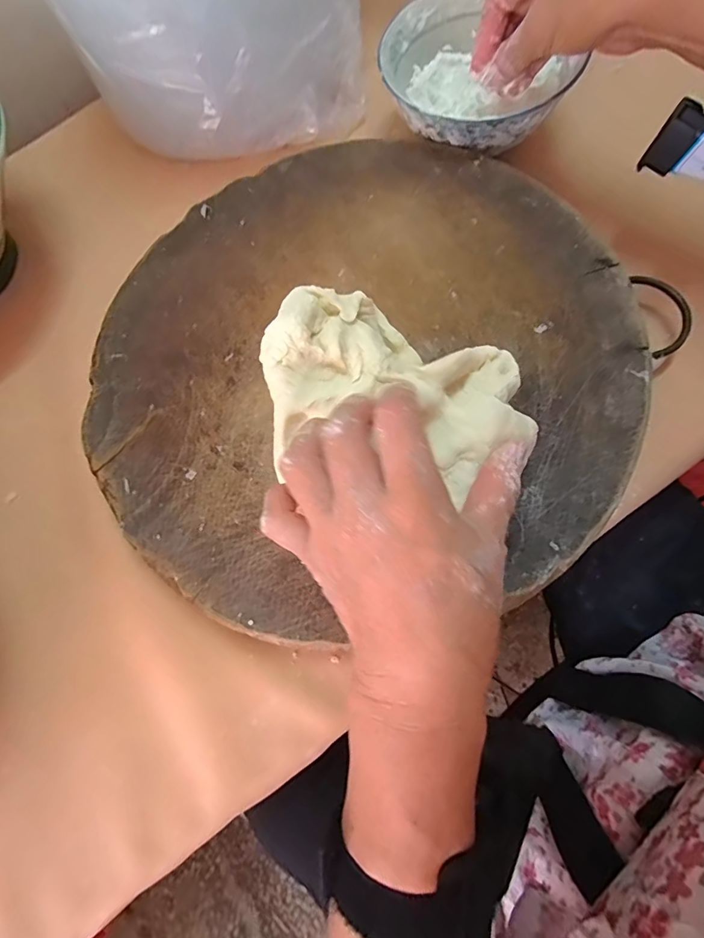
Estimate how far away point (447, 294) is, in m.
0.279
